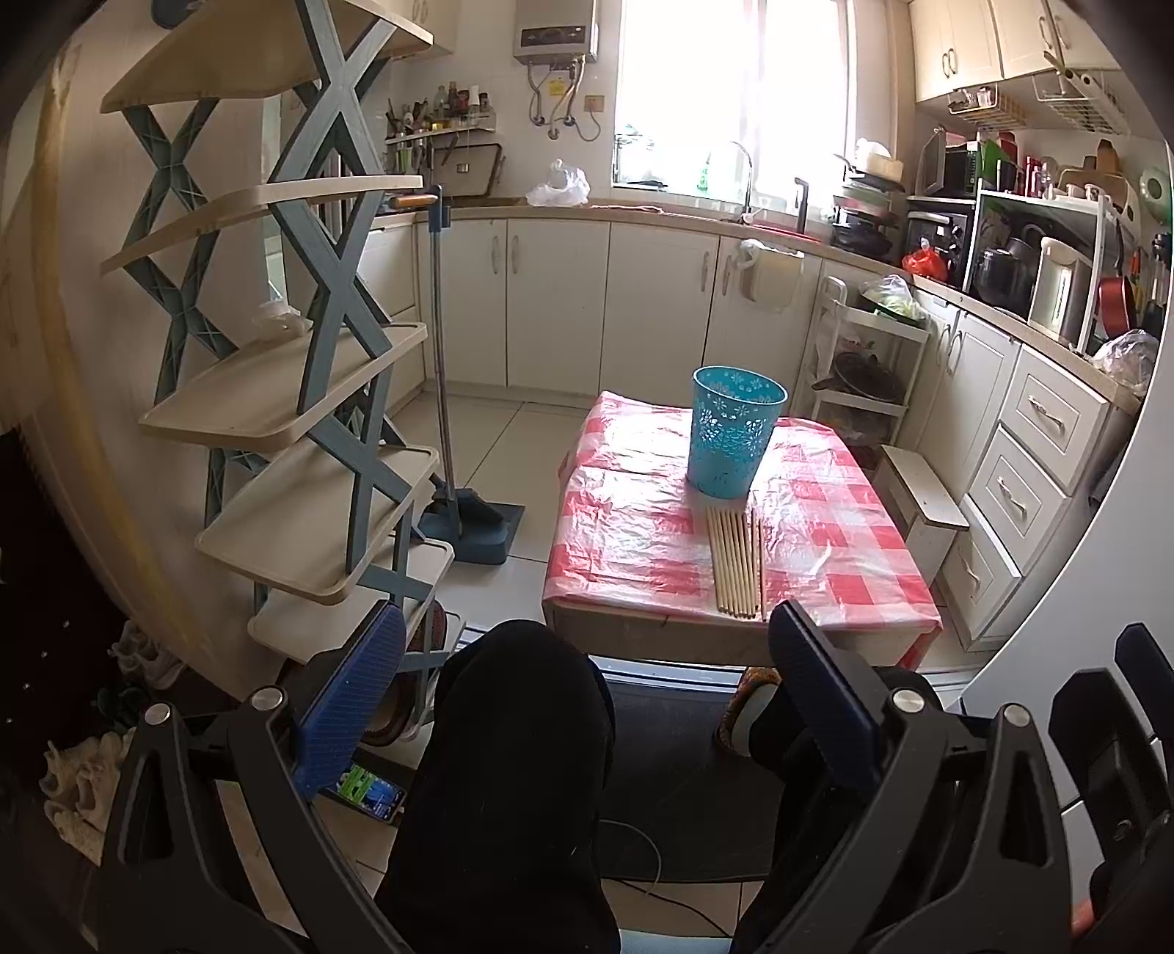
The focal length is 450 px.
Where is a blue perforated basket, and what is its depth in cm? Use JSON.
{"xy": [735, 405], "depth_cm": 56.1}
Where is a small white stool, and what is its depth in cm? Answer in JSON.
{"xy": [910, 492], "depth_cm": 98.5}
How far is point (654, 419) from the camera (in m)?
0.79
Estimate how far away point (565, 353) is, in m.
1.67
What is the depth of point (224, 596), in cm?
50.9
